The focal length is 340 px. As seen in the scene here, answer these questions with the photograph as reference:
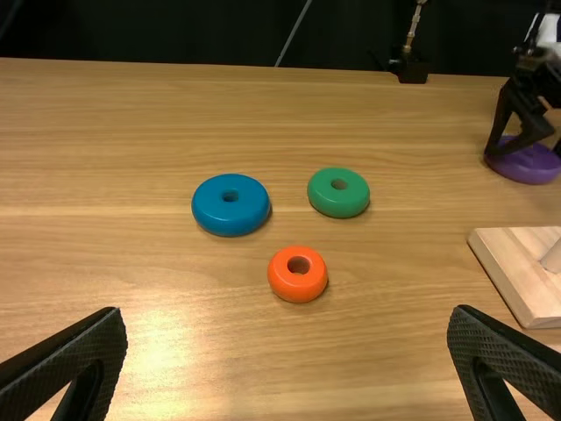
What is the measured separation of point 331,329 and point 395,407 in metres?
0.058

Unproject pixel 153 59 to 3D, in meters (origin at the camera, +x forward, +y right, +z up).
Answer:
(0.611, -0.233, 0.269)

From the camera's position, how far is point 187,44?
0.605 meters

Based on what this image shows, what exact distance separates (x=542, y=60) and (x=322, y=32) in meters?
0.391

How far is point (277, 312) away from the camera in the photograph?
23.7 centimetres

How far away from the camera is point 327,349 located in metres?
0.219

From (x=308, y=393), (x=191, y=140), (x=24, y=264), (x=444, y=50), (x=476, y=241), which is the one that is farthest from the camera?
(x=444, y=50)

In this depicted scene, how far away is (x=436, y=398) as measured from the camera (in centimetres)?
20.1

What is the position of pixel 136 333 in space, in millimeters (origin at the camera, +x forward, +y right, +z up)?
(218, -94, -80)

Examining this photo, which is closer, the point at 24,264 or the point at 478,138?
the point at 24,264

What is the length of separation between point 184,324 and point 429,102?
47.1 centimetres

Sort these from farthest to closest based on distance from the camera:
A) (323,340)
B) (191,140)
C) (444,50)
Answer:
(444,50) → (191,140) → (323,340)

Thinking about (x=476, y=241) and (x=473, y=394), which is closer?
(x=473, y=394)

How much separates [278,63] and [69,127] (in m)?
0.348

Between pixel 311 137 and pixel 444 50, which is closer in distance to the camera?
pixel 311 137

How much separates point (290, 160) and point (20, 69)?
443 millimetres

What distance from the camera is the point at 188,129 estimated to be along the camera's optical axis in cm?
40.7

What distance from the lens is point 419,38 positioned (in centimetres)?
65.8

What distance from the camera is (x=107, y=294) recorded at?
23.8 cm

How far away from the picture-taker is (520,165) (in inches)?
14.41

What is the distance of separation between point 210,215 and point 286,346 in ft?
0.387

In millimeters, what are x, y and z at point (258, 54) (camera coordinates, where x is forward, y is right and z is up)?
(638, -47, 288)

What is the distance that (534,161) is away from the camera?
371 mm
